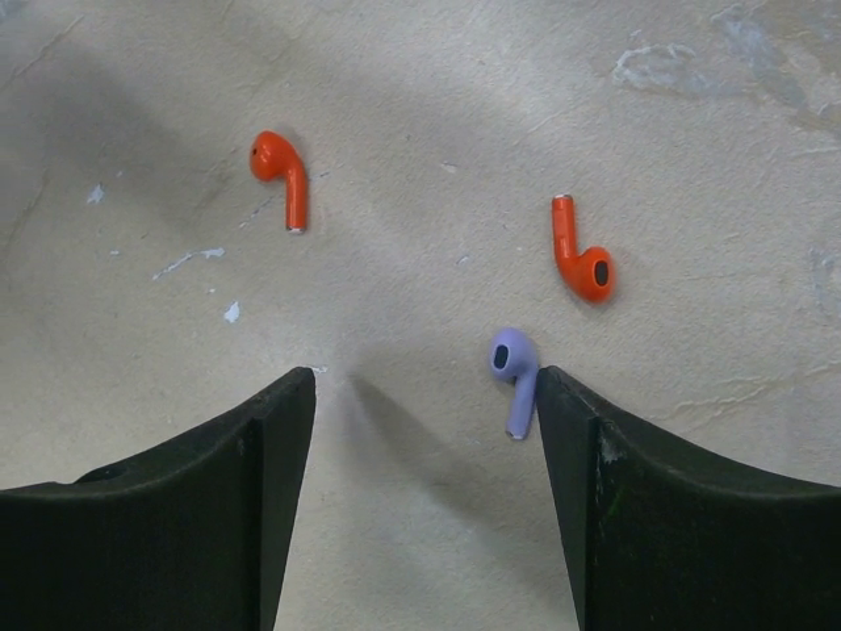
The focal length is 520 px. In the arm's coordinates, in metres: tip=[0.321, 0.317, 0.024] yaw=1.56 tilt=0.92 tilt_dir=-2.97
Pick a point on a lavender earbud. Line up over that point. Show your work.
Lavender earbud: at (513, 349)
Where the gripper would land: (434, 373)
Offset right in the image ≈ 0.025 m
Offset up in the image ≈ 0.008 m
Image right, in the arm's axes = (cos(yaw), sin(yaw)) = (cos(1.56), sin(1.56)) = (0.011, 1.000)
Image up, in the arm's axes = (-sin(yaw), cos(yaw)) = (-1.000, 0.011)
Move = offset right · image right + offset up · image up = 0.025 · (0.011, 1.000) + 0.008 · (-1.000, 0.011) = (-0.008, 0.025) m
Goal = tip + move = (0.321, 0.317) + (-0.008, 0.025) = (0.313, 0.342) m
Distance to move = √((-0.008)² + 0.025²) = 0.026 m
Lined up before moving (within 0.02 m)? 0.026 ≥ 0.02, so no
